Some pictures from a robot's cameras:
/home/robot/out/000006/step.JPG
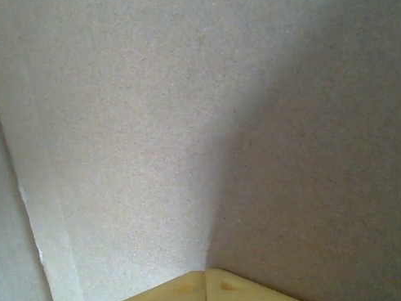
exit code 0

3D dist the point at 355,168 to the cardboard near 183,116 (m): 0.047
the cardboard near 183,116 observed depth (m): 0.090
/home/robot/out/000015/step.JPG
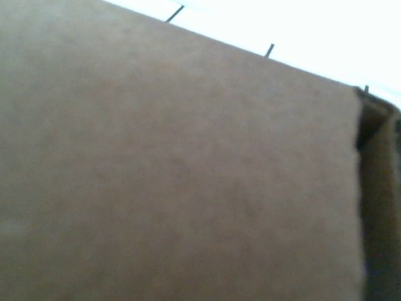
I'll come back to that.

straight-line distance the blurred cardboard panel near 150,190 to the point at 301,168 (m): 0.108
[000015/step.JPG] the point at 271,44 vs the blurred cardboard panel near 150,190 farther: point at 271,44
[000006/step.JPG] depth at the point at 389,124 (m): 0.055
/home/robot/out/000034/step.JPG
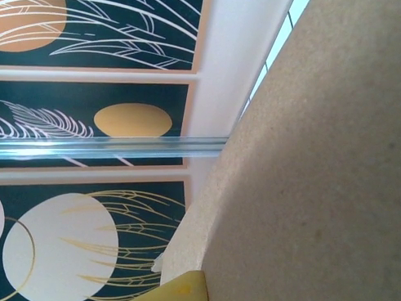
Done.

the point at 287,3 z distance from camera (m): 0.464
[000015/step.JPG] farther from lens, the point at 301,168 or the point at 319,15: point at 319,15
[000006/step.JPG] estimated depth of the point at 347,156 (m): 0.061
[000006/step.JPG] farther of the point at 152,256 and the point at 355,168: point at 152,256
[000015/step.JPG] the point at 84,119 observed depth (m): 0.219
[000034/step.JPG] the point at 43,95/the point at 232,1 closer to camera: point at 232,1
